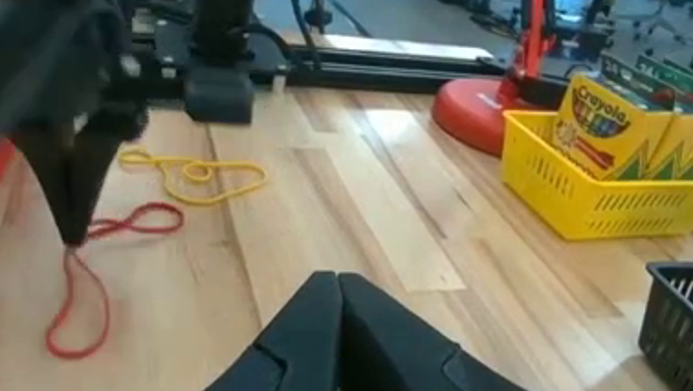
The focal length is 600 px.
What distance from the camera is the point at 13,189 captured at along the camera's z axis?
356mm

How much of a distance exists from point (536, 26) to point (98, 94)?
0.45 metres

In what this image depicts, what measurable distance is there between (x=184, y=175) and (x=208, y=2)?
205 mm

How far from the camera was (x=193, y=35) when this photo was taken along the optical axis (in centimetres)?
55.8

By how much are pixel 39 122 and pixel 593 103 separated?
14.97 inches

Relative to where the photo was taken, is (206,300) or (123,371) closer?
(123,371)

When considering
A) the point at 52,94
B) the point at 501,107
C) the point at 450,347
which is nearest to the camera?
the point at 450,347

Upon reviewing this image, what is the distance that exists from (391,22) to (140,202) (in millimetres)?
3294

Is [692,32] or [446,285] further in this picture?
[692,32]

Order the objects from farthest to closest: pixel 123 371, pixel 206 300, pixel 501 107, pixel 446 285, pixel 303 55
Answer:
pixel 303 55
pixel 501 107
pixel 446 285
pixel 206 300
pixel 123 371

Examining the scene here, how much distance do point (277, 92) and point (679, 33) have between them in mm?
4043

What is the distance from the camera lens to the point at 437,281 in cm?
37.5

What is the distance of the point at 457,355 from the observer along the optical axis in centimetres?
7.4

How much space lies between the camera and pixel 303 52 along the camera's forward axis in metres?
0.64

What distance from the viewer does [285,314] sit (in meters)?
0.09

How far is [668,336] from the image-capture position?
0.33m

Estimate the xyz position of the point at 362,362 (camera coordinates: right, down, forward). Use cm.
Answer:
(0.2, 2.3, 8.3)

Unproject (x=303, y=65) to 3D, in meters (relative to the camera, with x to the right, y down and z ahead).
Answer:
(-0.044, -0.131, 0.595)

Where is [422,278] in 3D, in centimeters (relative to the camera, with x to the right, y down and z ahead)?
(4.6, 5.1, 37.5)

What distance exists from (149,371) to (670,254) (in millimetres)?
388

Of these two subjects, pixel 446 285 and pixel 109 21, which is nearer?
pixel 109 21

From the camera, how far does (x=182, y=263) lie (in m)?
0.34

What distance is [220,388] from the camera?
63mm
